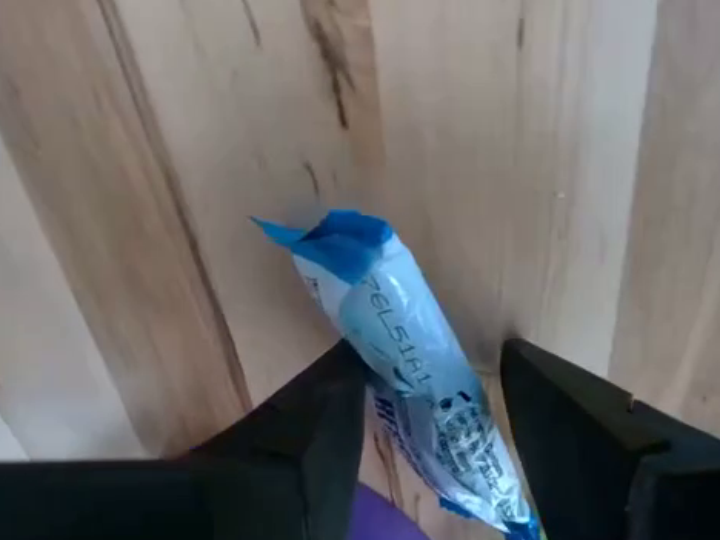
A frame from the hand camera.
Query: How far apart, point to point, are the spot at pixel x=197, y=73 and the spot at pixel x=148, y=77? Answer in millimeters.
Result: 10 mm
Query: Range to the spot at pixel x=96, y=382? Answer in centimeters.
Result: 14.3 cm
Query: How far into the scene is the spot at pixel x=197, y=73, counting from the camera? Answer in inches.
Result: 3.6 in
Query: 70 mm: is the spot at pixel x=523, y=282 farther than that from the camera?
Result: yes
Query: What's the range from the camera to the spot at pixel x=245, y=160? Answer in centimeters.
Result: 9.8 cm
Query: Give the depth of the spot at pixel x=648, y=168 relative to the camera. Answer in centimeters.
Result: 7.9 cm
